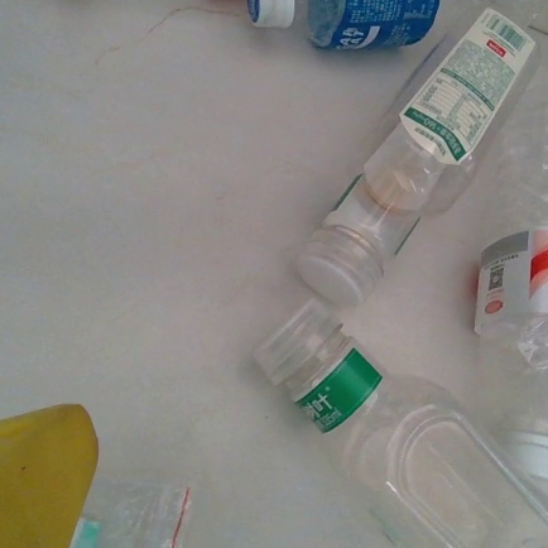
Query: If you removed whichever of the red-and-white label at (x=544, y=289) or the green-labelled bottle at (x=364, y=414) is further left in the image, which would remain?
Result: the red-and-white label
Query: Of the two sideways gaps around the green-labelled bottle at (x=364, y=414), is the gap to the left border the larger one?
Result: yes
Query: Of the two upright gridlines in a rule-of-thirds overlay, which one, left or right, is closer to the red-and-white label at (x=544, y=289)?
Result: right
Query: If this photo were flipped upside down, would the red-and-white label at (x=544, y=289) appear above the green-and-white label at (x=460, y=87)?
Result: yes
